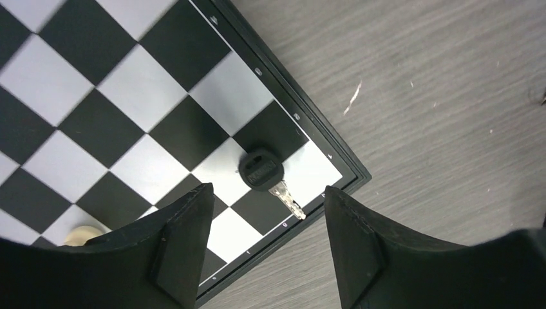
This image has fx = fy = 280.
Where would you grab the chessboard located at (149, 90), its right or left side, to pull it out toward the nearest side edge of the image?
left

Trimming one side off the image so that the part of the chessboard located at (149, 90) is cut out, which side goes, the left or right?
left

